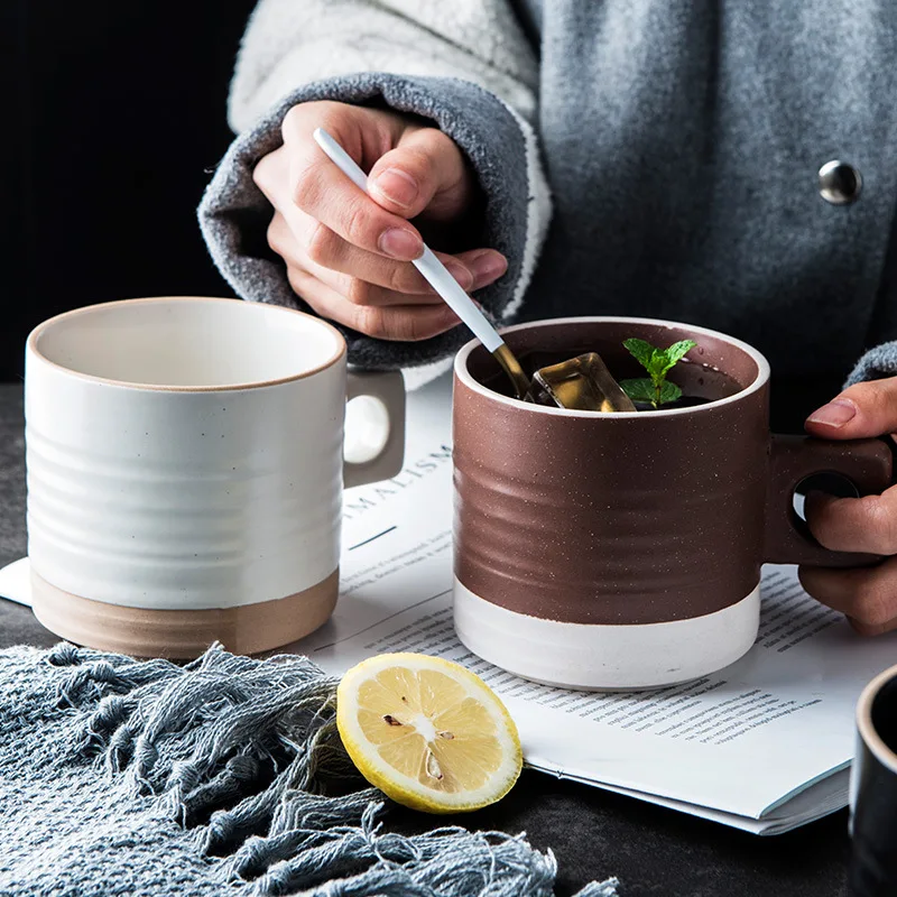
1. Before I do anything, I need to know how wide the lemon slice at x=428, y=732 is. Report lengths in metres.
Probably around 0.052 metres.
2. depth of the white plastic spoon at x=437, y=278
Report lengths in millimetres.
The camera is 619 millimetres from the white plastic spoon at x=437, y=278.
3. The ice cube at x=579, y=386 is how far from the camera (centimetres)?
It's about 58.0 centimetres away.
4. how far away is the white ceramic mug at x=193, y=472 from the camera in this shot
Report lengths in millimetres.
It's 561 millimetres away.
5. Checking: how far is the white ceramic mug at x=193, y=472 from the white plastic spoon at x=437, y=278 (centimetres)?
~10.7 centimetres
